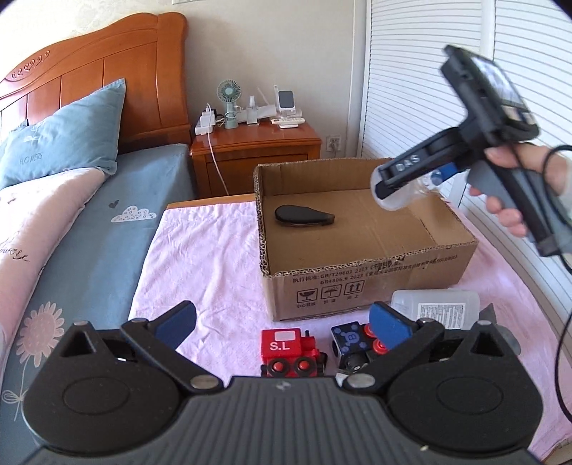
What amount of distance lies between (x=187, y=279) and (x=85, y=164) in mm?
726

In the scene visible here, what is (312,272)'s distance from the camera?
9.11 inches

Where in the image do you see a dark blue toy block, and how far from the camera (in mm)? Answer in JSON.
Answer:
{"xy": [350, 341], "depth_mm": 228}

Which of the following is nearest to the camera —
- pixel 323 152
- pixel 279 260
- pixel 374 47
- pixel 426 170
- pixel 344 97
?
pixel 426 170

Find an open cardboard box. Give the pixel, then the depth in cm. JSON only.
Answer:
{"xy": [372, 286], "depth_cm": 26.1}

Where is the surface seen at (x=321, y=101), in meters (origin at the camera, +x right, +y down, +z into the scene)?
(0.192, -0.693, 1.200)

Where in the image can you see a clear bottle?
[437,308]

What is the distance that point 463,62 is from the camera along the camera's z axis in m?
0.14

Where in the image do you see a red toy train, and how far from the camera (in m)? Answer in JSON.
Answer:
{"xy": [291, 352], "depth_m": 0.213}

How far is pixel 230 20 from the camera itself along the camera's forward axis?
0.87 meters

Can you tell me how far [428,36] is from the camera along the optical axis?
1.923 ft

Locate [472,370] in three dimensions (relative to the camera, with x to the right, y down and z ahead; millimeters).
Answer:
(52, 36, 53)

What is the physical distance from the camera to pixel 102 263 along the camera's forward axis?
0.47m

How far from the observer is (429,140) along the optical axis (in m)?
0.18

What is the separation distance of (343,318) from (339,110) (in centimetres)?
124.2

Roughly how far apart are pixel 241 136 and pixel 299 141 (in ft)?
0.70

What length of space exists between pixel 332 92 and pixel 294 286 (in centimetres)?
124.2

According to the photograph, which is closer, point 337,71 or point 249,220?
point 249,220

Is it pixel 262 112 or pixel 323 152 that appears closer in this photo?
pixel 262 112

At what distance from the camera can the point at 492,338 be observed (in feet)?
0.22

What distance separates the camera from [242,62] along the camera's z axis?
1.01 meters
